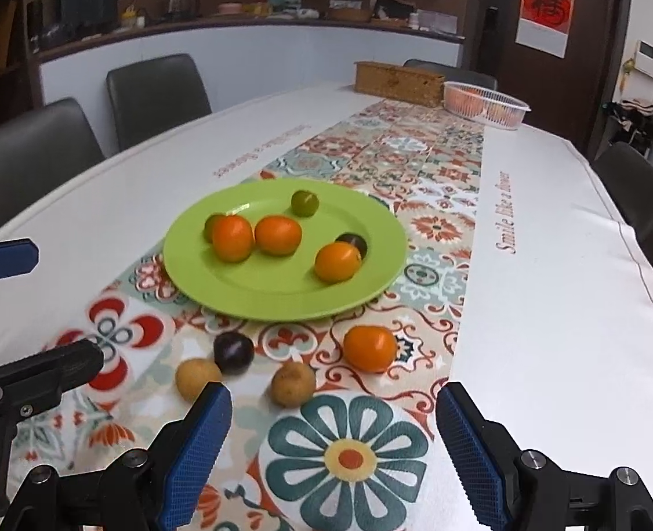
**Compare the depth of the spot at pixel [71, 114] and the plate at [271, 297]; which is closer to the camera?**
plate at [271, 297]

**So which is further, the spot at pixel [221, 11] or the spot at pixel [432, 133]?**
spot at pixel [221, 11]

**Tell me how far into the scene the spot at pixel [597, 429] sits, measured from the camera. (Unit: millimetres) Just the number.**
187

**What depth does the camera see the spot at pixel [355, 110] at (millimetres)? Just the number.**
808

